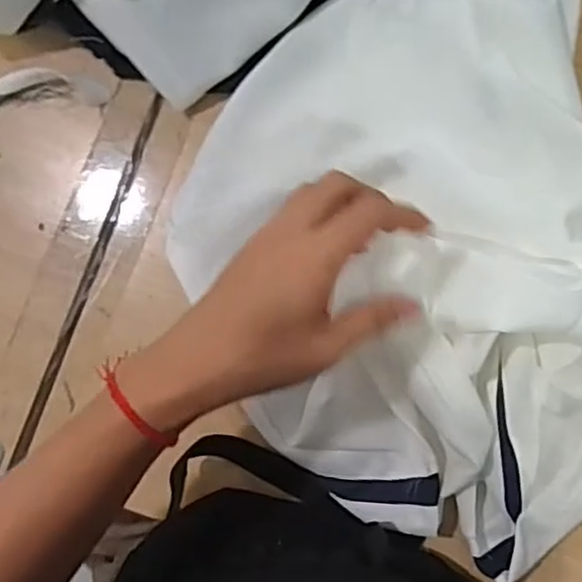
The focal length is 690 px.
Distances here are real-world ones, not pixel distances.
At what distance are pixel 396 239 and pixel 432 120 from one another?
0.086 meters

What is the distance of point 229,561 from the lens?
445mm

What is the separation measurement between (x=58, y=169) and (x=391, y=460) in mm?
328

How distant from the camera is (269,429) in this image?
1.674 ft

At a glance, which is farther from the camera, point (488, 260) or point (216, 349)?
point (488, 260)

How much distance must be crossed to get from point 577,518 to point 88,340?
0.385 meters

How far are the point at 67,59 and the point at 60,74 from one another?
12mm

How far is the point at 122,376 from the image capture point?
1.241 ft

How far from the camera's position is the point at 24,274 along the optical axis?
0.550 metres

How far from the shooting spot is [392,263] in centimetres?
47.7

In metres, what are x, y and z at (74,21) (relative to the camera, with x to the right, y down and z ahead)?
(-0.145, -0.185, 0.524)

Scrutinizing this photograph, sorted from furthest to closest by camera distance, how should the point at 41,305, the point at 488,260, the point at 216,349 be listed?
the point at 41,305
the point at 488,260
the point at 216,349

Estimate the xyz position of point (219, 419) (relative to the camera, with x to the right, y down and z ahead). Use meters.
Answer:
(-0.051, 0.097, 0.528)

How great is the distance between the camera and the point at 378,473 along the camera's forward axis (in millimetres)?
501

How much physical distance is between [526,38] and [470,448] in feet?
0.915

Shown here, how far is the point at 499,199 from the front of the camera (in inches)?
18.61

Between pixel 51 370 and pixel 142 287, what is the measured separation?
0.297 ft

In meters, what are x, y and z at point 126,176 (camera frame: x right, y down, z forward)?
(-0.118, -0.084, 0.551)

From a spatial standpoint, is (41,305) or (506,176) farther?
(41,305)

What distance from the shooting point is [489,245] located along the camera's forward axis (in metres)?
0.476

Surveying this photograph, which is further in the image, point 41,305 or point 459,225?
point 41,305

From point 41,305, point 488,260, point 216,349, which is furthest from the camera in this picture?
point 41,305

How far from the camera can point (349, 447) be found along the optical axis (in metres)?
0.490
